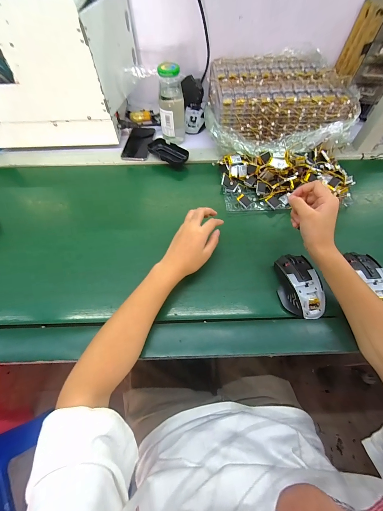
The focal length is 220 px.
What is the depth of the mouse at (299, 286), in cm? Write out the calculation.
Endpoints: (289, 254), (309, 319)
Real size ~ 11.6 cm
Size in the image = sqrt((309 - 289)**2 + (319 - 254)**2) = 68 px
Distance = focal length * real size / size in the image = 220 * 11.6 / 68 = 37.5 cm
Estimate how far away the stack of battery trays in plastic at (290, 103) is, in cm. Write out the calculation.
Endpoints: (204, 108), (360, 97)
Real size ~ 39.7 cm
Size in the image = sqrt((360 - 204)**2 + (108 - 97)**2) = 156 px
Distance = focal length * real size / size in the image = 220 * 39.7 / 156 = 56.0 cm
